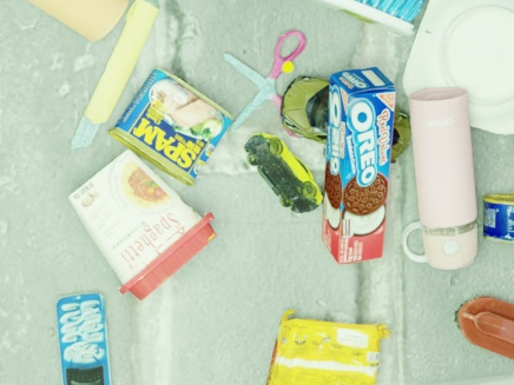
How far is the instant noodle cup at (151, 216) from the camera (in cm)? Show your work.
Edge pixels: (97, 172), (180, 268)
Actual size parallel to the image plane ≈ 12.7 cm
Apparent size = √((180 - 97)² + (268 - 172)²) = 127 px
Focal length ≈ 1080 px
Distance = focal length · actual size / apparent size = 1080 · 12.7 / 127 = 108.0 cm
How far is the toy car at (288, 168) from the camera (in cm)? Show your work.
Edge pixels: (253, 134), (313, 210)
Actual size parallel to the image plane ≈ 10.4 cm
Apparent size = √((313 - 253)² + (210 - 134)²) = 97 px
Distance = focal length · actual size / apparent size = 1080 · 10.4 / 97 = 115.8 cm
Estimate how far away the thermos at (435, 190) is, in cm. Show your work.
Edge pixels: (439, 88), (439, 269)
Actual size parallel to the image plane ≈ 20.2 cm
Apparent size = 269 - 88 = 181 px
Distance = focal length · actual size / apparent size = 1080 · 20.2 / 181 = 120.5 cm
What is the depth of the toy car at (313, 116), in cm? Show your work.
Edge pixels: (281, 99), (410, 134)
Actual size parallel to the image plane ≈ 14.6 cm
Apparent size = √((410 - 281)² + (134 - 99)²) = 134 px
Distance = focal length · actual size / apparent size = 1080 · 14.6 / 134 = 117.7 cm
